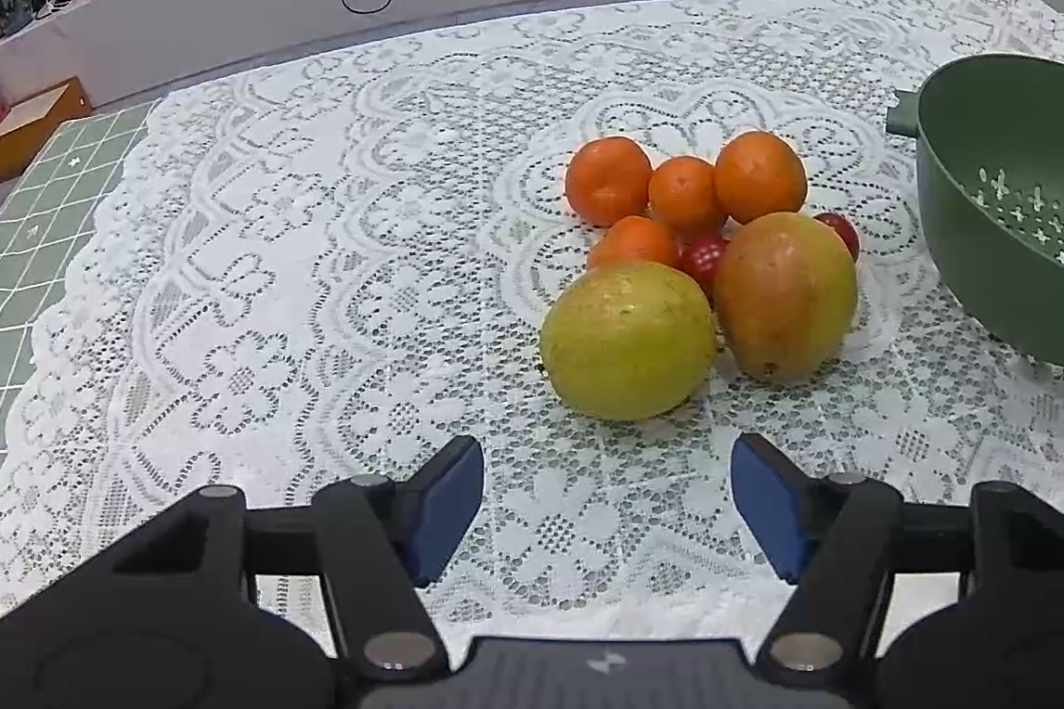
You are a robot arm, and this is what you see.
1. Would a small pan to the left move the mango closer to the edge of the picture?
yes
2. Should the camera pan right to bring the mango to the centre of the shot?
yes
